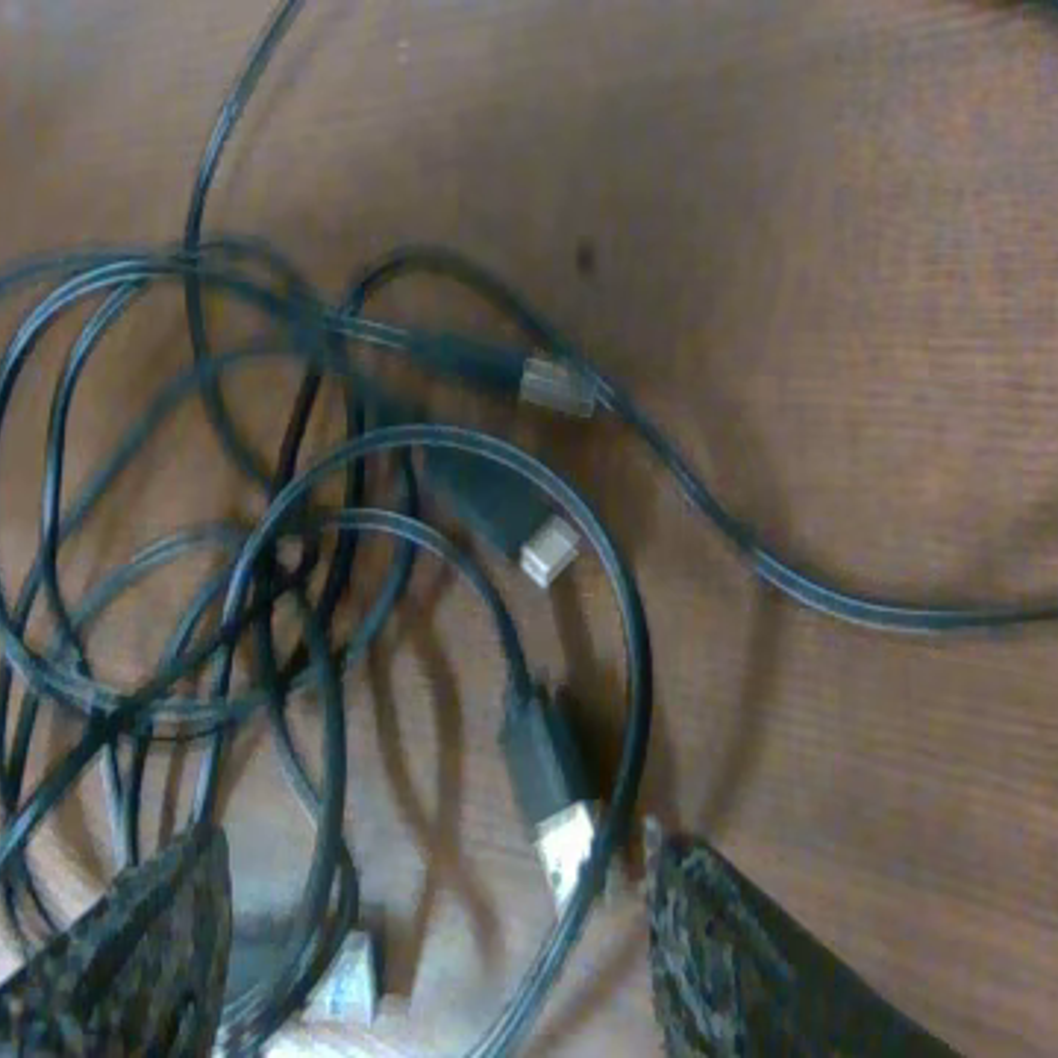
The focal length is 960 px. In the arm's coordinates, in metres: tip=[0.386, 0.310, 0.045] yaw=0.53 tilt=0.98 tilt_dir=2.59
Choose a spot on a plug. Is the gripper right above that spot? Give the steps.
Plug: at (533, 736)
Where the gripper would land: (665, 889)
Gap right in the image ≈ -0.017 m
Gap up in the image ≈ 0.023 m
Image right, in the arm's axes = (cos(yaw), sin(yaw)) = (cos(0.53), sin(0.53)) = (0.863, 0.506)
Image up, in the arm's axes = (-sin(yaw), cos(yaw)) = (-0.506, 0.863)
Move = gap right × image right + gap up × image up = -0.017 × (0.863, 0.506) + 0.023 × (-0.506, 0.863) = (-0.026, 0.011) m
Target = tip + move = (0.386, 0.310) + (-0.026, 0.011) = (0.360, 0.321) m
Distance to move = √((-0.026)² + 0.011²) = 0.028 m
Lined up (within 0.02 m)? 0.028 ≥ 0.02, so no
